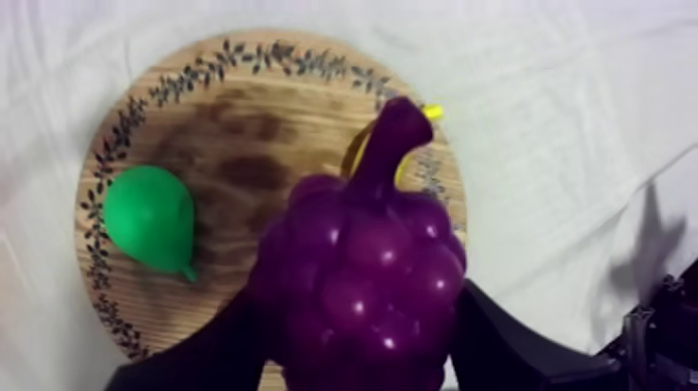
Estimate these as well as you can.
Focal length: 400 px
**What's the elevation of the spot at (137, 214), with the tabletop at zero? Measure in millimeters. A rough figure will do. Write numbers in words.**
Sixty-three millimetres.

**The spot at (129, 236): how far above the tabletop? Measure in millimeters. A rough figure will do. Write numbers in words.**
Sixty millimetres.

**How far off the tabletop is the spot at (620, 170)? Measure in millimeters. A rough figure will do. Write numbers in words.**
Zero millimetres.

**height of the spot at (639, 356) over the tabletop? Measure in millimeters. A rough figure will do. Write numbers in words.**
Thirty-two millimetres.

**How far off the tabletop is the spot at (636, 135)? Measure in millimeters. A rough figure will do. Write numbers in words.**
Zero millimetres.

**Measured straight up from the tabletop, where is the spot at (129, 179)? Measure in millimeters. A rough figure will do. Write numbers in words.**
Fifty-four millimetres.

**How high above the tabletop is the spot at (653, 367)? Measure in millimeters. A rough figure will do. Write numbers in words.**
Fifty-four millimetres.

